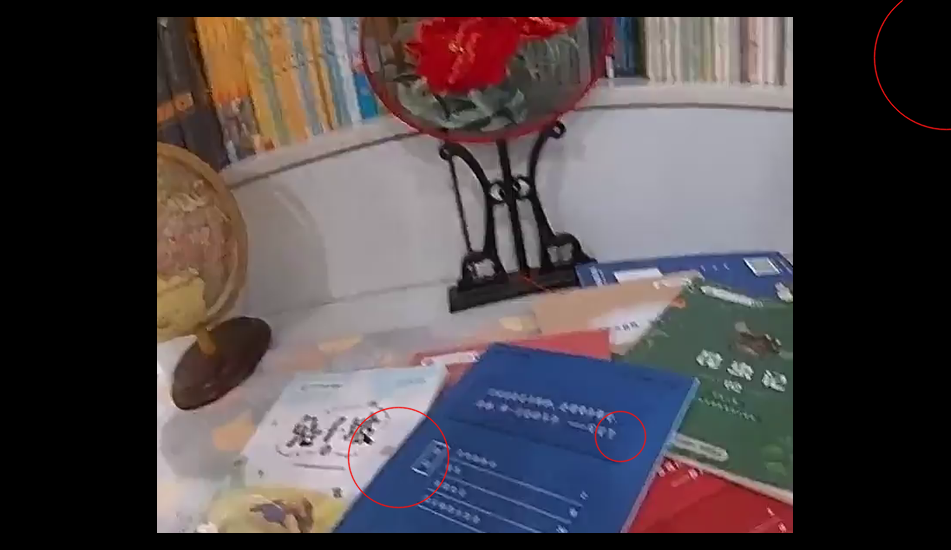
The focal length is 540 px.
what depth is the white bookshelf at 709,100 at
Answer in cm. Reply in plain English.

Maybe 45.9cm.

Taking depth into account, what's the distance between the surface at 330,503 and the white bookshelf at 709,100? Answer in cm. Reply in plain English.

46.6cm or so.

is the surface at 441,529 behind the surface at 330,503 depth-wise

nope

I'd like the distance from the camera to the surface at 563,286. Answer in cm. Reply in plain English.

Close to 51.8cm.

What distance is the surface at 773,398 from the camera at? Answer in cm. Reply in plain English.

The surface at 773,398 sits about 30.7cm away.

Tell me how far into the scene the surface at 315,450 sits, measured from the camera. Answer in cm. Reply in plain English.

The depth is 38.3cm.

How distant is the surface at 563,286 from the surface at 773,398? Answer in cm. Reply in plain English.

About 24.6cm, straight-line.

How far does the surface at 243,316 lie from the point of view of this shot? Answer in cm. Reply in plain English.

63.5cm or so.

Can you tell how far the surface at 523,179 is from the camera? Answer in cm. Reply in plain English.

Its depth is about 49.0cm.

